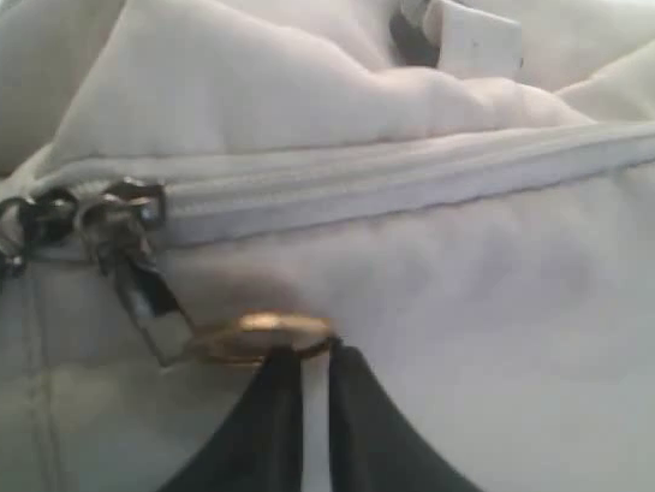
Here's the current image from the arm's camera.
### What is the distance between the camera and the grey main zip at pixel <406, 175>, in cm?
12.5 cm

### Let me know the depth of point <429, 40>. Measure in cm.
15.7 cm

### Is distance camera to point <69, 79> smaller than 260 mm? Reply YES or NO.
YES

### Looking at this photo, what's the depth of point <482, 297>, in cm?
13.5 cm

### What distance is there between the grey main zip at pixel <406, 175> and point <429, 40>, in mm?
51 mm

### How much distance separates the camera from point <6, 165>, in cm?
14.1 cm

